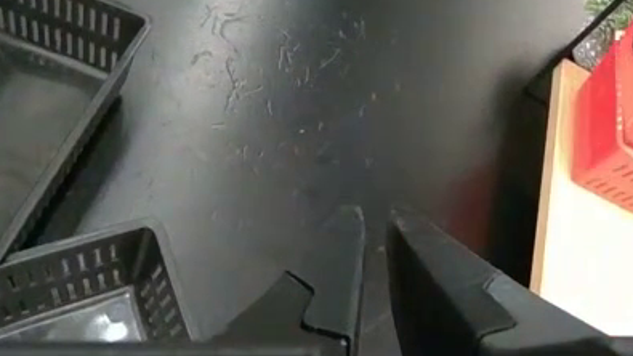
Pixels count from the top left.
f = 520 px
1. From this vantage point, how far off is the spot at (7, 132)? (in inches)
11.6 inches
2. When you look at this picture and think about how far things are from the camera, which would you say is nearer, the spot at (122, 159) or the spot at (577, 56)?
the spot at (122, 159)
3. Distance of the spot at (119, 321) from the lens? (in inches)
10.7 inches
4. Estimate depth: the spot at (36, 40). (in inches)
12.4 inches
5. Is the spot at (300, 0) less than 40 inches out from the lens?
yes
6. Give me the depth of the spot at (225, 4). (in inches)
15.4 inches
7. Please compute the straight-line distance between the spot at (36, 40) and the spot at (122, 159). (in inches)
3.6 inches
